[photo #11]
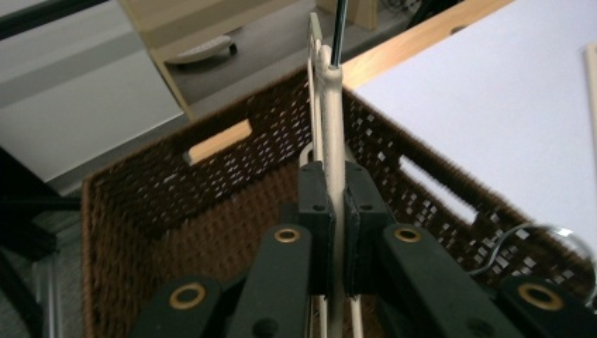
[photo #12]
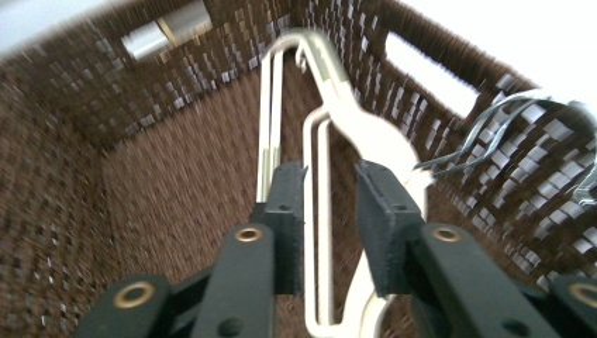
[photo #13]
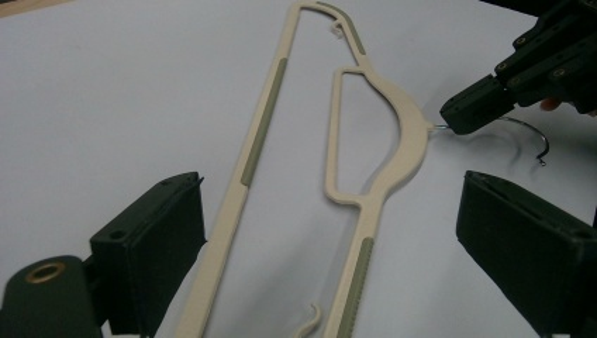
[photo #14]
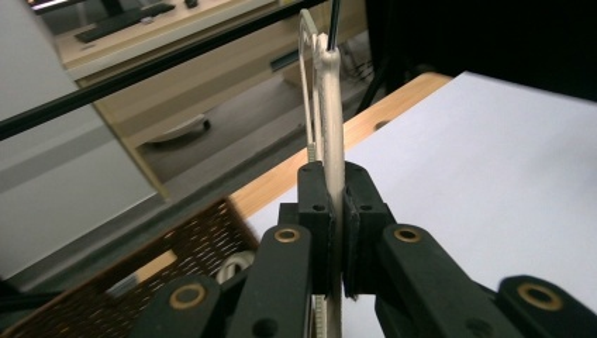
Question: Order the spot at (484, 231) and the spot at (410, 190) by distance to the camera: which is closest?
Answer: the spot at (484, 231)

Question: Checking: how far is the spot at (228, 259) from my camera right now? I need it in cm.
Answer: approximately 42.9cm

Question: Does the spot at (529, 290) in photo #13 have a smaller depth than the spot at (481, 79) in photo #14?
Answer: yes

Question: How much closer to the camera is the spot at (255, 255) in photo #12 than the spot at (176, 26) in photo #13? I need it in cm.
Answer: 24.8cm

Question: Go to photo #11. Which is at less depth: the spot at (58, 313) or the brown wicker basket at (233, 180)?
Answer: the brown wicker basket at (233, 180)

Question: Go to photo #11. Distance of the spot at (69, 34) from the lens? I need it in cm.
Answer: approximately 105.1cm

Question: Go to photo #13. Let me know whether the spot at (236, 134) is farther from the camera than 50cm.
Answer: no

